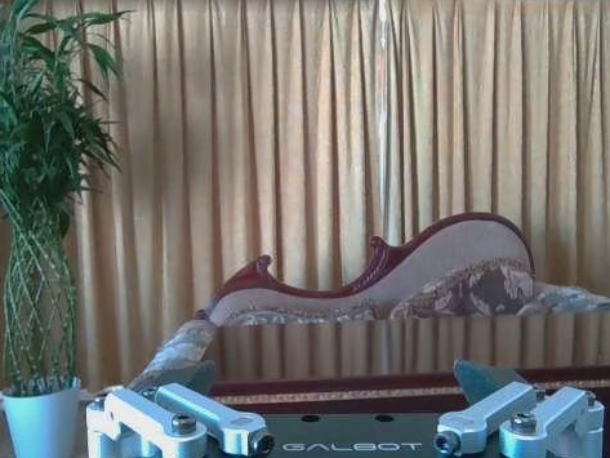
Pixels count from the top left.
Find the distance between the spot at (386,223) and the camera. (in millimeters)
3054
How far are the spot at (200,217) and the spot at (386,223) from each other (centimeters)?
110.2
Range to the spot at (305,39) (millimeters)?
3009
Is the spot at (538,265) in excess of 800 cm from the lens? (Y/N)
N
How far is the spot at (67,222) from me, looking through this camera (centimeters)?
247.5
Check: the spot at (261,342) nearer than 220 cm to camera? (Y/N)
Y
